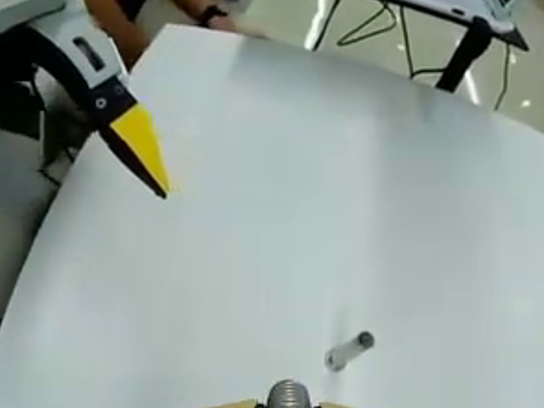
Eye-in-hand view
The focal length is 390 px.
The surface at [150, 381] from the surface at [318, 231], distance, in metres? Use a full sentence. The surface at [150, 381] and the surface at [318, 231] sit about 0.176 metres from each other.
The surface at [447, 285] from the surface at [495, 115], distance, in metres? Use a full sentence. The surface at [447, 285] and the surface at [495, 115] sit about 0.302 metres from each other.
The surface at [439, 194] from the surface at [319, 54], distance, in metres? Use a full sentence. The surface at [439, 194] and the surface at [319, 54] sit about 0.232 metres from each other.
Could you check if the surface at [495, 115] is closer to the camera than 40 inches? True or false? True.
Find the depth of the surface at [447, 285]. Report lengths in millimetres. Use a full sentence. Relative to the camera, the surface at [447, 285] sits at a depth of 312 millimetres.
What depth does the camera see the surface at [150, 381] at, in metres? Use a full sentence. The depth of the surface at [150, 381] is 0.233 metres.
